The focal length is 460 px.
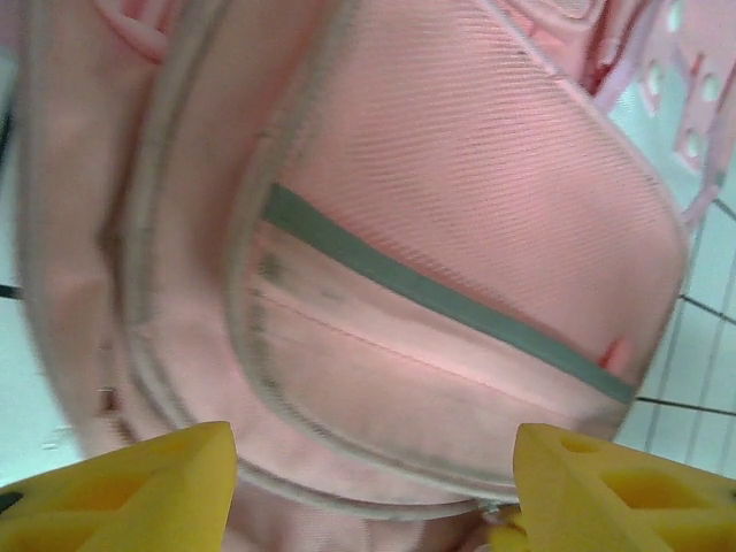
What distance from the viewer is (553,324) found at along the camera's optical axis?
0.598 feet

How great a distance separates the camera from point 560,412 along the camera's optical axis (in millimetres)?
190

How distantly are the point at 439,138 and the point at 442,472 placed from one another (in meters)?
0.111

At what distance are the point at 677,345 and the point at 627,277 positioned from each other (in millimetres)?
290

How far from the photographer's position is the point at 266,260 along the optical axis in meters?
0.118

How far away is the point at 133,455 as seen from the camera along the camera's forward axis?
7.4cm

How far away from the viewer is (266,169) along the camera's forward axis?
116 mm

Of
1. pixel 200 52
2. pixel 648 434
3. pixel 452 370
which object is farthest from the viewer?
pixel 648 434

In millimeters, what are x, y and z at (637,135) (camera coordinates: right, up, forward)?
(124, 65, 205)

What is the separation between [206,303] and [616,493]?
10.9 centimetres

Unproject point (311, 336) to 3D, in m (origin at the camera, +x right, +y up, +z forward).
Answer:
(-0.015, -0.016, 0.128)

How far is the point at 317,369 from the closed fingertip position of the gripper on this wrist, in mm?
40

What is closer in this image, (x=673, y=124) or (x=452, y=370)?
(x=452, y=370)

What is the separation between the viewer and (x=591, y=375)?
0.650 feet

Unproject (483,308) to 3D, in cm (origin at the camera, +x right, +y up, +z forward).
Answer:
(4.1, -1.1, 15.9)

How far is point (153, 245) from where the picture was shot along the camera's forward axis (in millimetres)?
126

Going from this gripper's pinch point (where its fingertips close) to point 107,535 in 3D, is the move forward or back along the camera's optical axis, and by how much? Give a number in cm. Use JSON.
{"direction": "back", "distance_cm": 3.9}

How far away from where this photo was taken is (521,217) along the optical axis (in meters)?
0.167

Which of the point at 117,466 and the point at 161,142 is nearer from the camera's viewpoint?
the point at 117,466

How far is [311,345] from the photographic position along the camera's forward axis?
0.421ft

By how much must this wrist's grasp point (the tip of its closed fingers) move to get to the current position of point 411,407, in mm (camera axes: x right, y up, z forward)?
(13, -8, 54)

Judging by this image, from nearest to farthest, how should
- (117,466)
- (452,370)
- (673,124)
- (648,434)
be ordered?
(117,466) < (452,370) < (673,124) < (648,434)

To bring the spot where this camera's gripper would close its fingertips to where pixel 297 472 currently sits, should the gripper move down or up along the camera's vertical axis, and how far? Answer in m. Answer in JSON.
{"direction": "down", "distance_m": 0.033}

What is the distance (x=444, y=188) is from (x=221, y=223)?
0.070m

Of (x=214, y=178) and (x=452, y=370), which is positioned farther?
(x=452, y=370)

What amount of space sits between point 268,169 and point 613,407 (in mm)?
191

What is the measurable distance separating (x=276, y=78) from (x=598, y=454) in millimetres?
115
